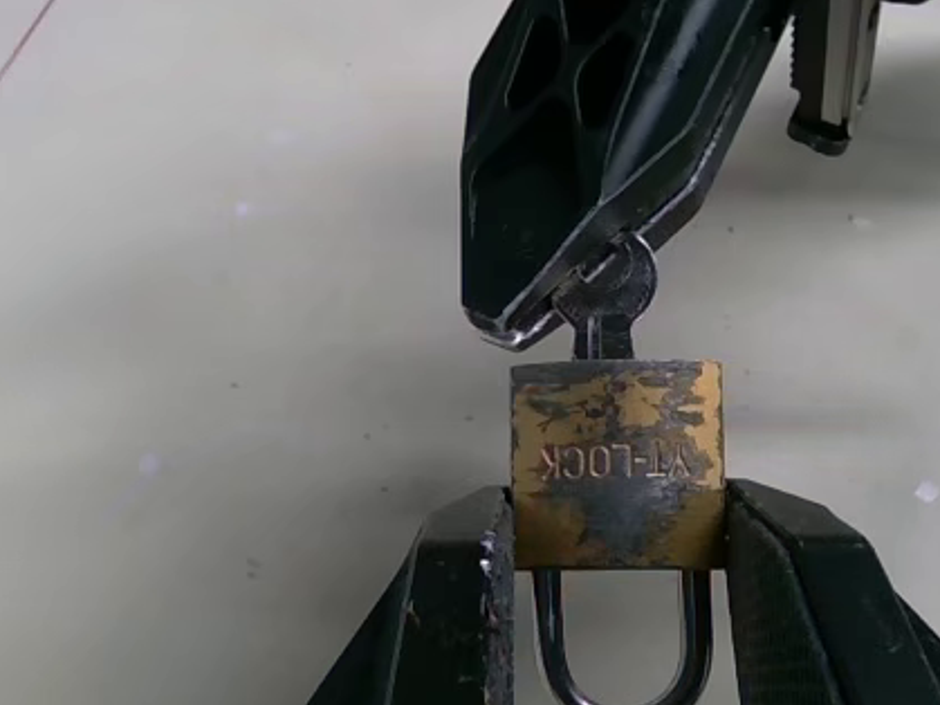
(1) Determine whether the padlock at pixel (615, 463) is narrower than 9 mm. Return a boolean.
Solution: False
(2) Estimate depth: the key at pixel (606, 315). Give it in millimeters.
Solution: 107 mm
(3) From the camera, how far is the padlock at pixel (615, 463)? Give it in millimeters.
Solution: 95 mm
